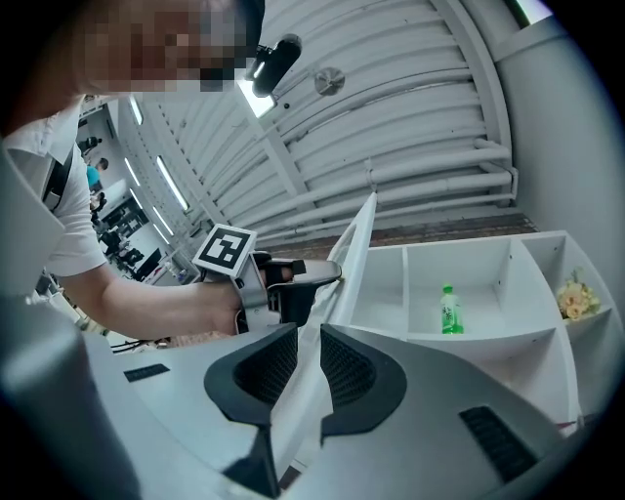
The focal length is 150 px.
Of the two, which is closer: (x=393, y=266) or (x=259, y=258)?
(x=259, y=258)

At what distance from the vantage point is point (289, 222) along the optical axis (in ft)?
4.845

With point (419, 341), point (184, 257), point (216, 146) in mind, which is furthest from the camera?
point (184, 257)

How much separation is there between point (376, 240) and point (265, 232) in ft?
4.250

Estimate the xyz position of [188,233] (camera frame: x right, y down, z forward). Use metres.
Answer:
(-3.354, -0.475, 3.387)

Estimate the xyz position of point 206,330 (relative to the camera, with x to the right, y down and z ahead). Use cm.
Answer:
(-12.7, 9.7, 14.5)

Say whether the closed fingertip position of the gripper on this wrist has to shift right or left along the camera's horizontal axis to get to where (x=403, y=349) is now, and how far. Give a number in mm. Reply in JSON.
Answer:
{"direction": "right", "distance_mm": 56}

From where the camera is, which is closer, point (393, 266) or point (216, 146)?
point (393, 266)

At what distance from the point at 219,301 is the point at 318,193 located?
1.137 m

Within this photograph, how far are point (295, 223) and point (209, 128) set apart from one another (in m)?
1.871

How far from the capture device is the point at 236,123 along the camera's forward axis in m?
1.293

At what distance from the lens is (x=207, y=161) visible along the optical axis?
5.984 ft

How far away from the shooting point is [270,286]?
166mm

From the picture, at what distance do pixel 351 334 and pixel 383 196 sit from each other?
1.065 meters

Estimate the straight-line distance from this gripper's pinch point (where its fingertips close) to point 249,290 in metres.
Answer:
0.068

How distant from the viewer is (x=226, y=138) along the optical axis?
146.3 cm

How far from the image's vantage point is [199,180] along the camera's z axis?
2172 millimetres

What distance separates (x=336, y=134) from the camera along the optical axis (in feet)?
3.600

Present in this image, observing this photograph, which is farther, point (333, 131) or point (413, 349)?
point (333, 131)

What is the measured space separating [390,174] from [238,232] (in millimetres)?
1007

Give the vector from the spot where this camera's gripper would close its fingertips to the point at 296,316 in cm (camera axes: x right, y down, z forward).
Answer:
(-1.3, 4.1, 9.3)

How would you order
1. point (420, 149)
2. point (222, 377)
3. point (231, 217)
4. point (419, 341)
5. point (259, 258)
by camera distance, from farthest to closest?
point (231, 217) > point (420, 149) > point (419, 341) > point (259, 258) > point (222, 377)

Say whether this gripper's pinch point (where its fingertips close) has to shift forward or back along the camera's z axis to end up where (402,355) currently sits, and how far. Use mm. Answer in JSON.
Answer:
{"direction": "back", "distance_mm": 51}

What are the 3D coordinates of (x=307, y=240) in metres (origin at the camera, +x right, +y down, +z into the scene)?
(-0.038, -0.111, 1.576)

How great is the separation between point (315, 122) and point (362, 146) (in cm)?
47.4

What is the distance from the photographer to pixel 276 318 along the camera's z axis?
160 mm

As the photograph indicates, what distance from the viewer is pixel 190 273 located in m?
2.201
